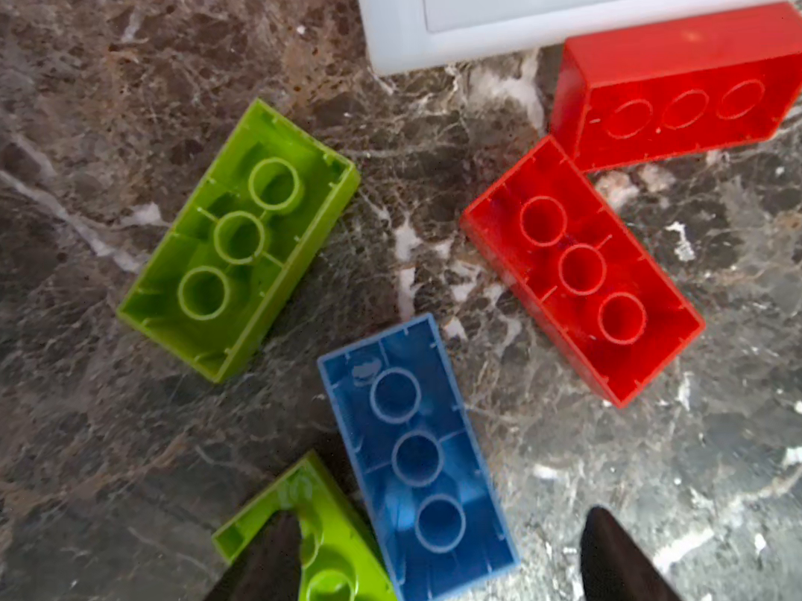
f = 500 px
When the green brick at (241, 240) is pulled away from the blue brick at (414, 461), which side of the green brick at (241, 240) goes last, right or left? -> Right.
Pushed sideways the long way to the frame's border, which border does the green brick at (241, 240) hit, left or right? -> Right.
